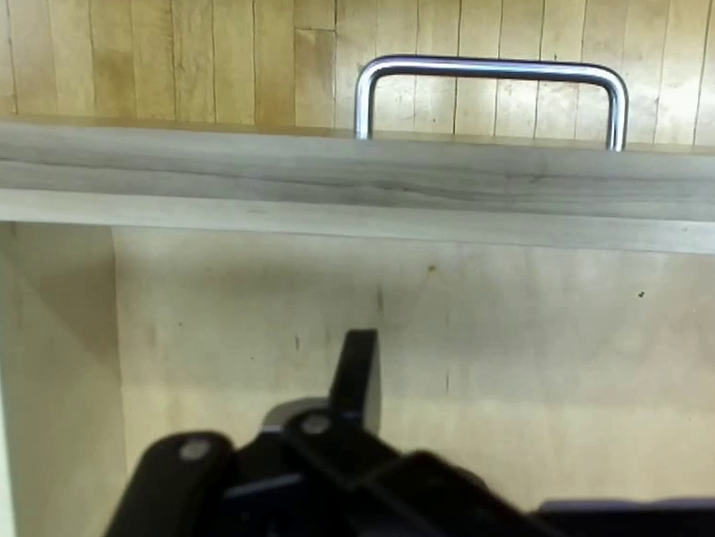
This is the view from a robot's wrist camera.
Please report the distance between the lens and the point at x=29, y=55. 105.4 centimetres
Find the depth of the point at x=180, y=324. 33.6 centimetres
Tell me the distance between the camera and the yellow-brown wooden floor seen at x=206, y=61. 102.6 centimetres
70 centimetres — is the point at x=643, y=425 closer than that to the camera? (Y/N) Y
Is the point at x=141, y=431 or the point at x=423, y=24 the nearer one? The point at x=141, y=431
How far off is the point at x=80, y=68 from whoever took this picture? 104.8 centimetres
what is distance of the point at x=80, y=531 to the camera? 32.2 centimetres
